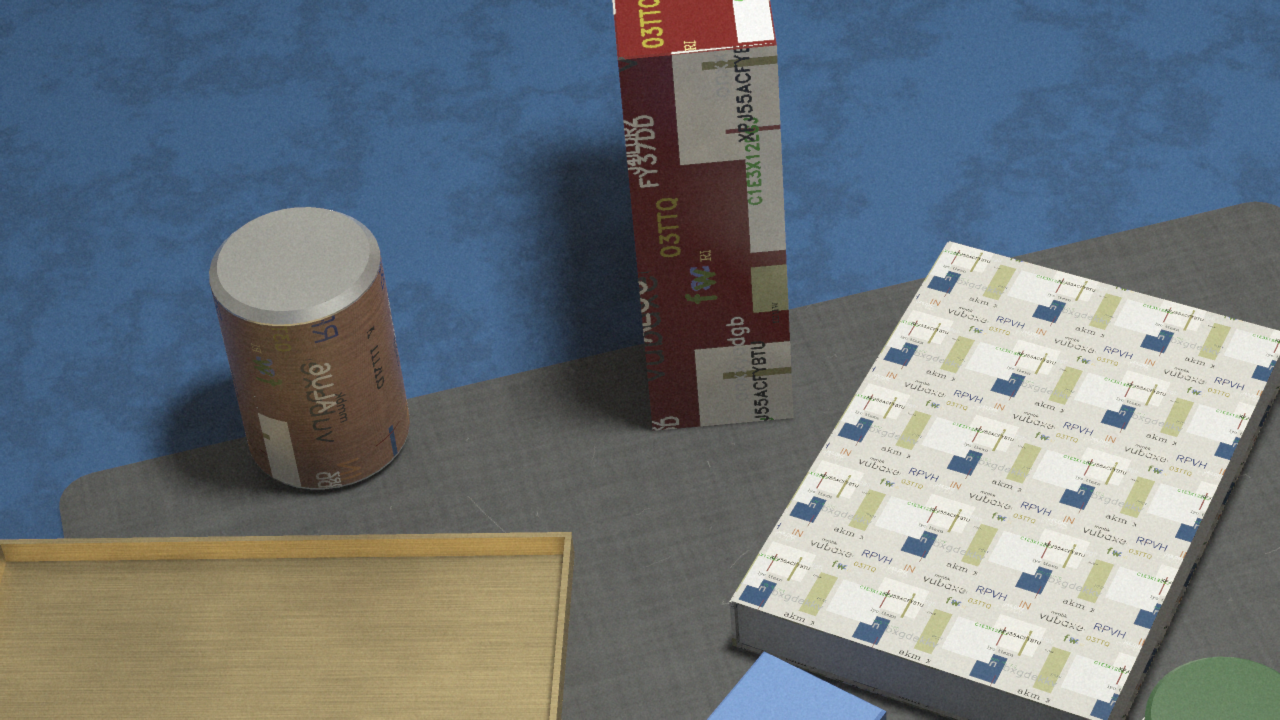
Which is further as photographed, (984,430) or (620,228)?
(620,228)

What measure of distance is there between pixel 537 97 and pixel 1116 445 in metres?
0.394

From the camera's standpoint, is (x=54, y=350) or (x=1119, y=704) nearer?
(x=1119, y=704)

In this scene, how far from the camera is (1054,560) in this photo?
1175 millimetres

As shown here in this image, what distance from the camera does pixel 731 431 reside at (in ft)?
4.204

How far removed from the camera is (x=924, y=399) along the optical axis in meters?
1.247

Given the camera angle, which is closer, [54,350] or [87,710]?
[87,710]

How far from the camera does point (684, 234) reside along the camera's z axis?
1202 millimetres

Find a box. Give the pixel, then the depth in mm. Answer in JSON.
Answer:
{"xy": [707, 207], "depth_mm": 1193}

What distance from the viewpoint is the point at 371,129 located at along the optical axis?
4.770 ft

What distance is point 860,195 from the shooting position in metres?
1.391

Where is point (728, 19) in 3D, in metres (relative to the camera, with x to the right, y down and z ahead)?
(0.036, -0.137, 1.148)

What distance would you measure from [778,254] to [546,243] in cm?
19.9

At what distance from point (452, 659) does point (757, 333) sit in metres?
0.196

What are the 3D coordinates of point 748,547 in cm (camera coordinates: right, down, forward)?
(4.7, 8.1, 123.1)

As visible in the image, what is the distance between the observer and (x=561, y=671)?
1175 mm

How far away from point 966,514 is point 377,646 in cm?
25.5

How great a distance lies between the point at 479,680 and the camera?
3.886 ft
